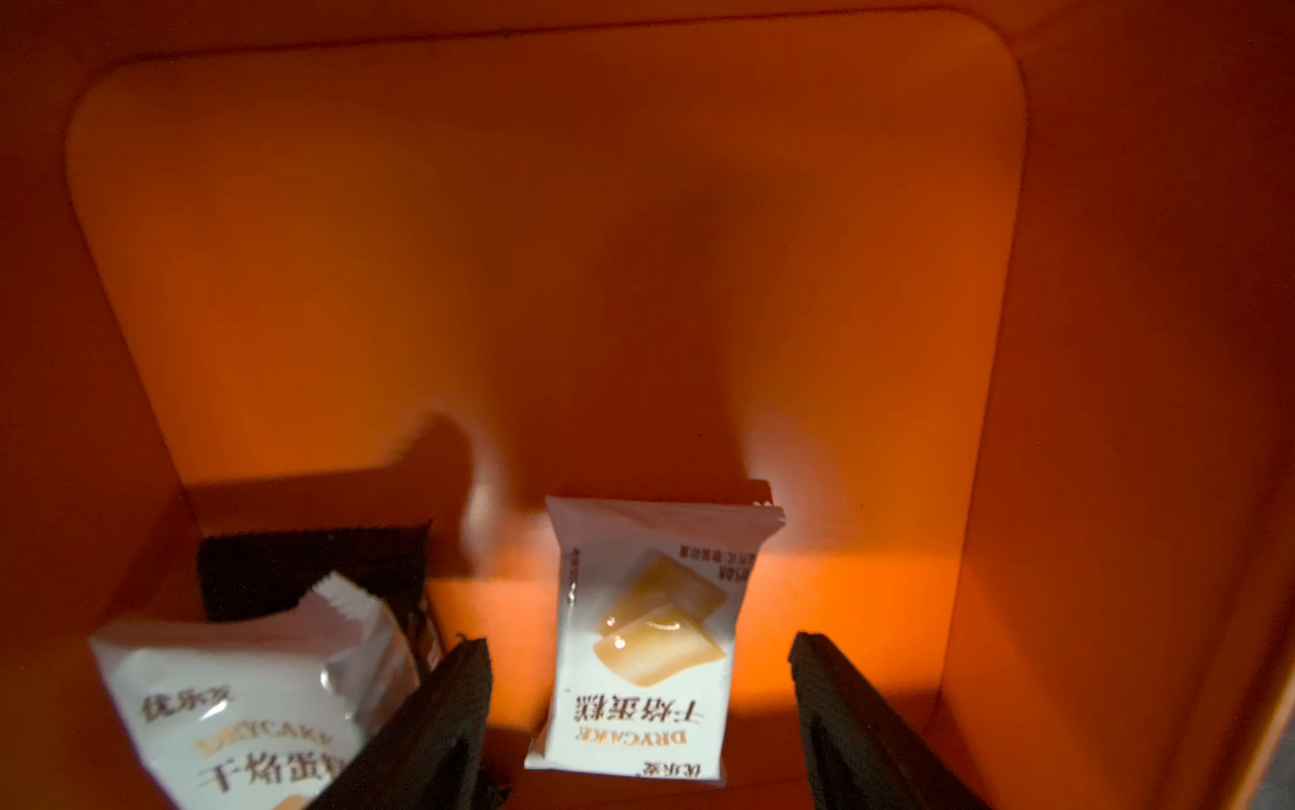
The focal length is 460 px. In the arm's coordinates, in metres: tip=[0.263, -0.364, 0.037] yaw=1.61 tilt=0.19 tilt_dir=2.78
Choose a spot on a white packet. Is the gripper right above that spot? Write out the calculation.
White packet: pixel (253, 704)
Where the gripper would land: (641, 639)
Error right in the picture ≈ -0.071 m
Error up in the picture ≈ 0.004 m
Picture right, in the arm's axes = (cos(yaw), sin(yaw)) = (cos(1.61), sin(1.61)) = (-0.039, 0.999)
Picture up, in the arm's axes = (-sin(yaw), cos(yaw)) = (-0.999, -0.039)
Move = error right × picture right + error up × picture up = -0.071 × (-0.039, 0.999) + 0.004 × (-0.999, -0.039) = (-0.001, -0.071) m
Goal = tip + move = (0.263, -0.364) + (-0.001, -0.071) = (0.262, -0.435) m
Length of the move = √((-0.001)² + (-0.071)²) = 0.071 m
Lined up (within 0.02 m)? 0.071 ≥ 0.02, so no
